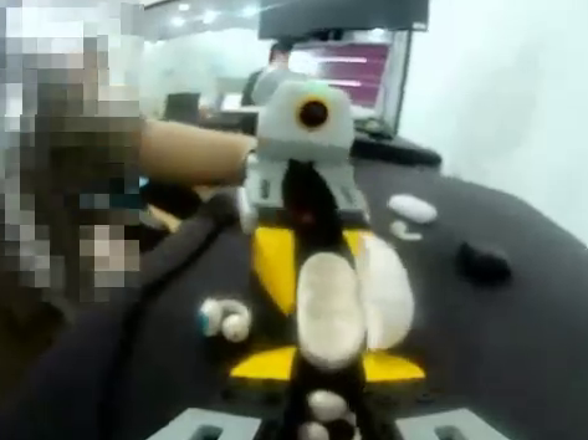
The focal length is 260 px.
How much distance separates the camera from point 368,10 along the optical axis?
0.536 m

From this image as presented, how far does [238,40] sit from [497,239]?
2.904 m

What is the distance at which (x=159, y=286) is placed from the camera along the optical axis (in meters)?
0.162

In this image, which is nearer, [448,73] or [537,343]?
[537,343]

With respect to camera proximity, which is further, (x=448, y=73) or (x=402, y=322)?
(x=448, y=73)

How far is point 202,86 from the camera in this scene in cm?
248.0

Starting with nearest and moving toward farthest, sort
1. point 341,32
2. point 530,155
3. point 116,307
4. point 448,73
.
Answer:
point 116,307 < point 530,155 < point 341,32 < point 448,73

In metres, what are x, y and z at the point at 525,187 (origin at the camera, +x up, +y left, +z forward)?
(0.109, -0.670, 0.548)

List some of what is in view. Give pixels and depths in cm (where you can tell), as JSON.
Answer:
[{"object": "black table", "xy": [552, 353]}, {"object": "white earphone", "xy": [328, 421], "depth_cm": 8.1}, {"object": "open white charging case", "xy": [347, 301], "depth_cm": 11.2}]

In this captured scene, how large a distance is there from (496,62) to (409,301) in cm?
109.7

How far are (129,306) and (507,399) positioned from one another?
0.752 ft

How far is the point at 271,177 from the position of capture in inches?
7.59

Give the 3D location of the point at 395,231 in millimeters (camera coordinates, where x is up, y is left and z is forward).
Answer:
(-12, -104, 254)

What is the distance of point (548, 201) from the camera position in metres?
0.438

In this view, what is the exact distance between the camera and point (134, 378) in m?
0.094

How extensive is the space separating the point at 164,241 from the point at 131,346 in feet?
0.390

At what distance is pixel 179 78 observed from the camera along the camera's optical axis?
7.992 ft

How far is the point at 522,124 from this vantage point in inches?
21.48
